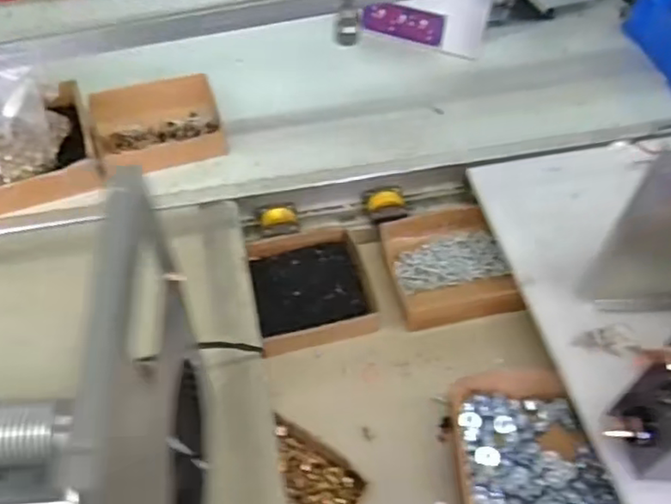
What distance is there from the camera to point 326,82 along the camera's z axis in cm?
103.8

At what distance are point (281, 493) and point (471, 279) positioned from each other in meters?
0.399

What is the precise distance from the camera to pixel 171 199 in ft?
2.745

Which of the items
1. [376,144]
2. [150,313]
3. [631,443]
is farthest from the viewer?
[376,144]

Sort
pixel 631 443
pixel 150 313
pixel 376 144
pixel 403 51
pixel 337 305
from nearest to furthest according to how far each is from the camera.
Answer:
pixel 150 313 < pixel 631 443 < pixel 337 305 < pixel 376 144 < pixel 403 51

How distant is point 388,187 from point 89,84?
1.572 ft

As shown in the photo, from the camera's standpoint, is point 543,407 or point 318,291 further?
point 318,291

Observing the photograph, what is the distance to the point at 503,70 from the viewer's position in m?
1.039

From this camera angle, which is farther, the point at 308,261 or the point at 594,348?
the point at 308,261

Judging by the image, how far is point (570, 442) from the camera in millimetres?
733

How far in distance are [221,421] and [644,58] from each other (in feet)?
2.870

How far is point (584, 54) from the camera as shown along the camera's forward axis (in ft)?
3.464

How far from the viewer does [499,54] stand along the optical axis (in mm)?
1060

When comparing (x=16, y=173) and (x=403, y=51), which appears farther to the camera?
(x=403, y=51)

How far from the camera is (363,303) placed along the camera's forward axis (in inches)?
32.66

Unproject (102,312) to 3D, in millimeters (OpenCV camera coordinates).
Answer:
(-114, 30, 301)

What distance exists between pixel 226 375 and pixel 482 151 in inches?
18.72

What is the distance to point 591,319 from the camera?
751mm

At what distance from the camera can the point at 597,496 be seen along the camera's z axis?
2.279 feet

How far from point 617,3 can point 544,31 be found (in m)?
0.133

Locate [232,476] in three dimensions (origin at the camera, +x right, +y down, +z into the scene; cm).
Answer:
(-10.3, 22.3, 61.5)

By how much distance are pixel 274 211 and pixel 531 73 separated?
19.51 inches

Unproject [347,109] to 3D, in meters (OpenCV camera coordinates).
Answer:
(0.018, -0.224, 0.999)
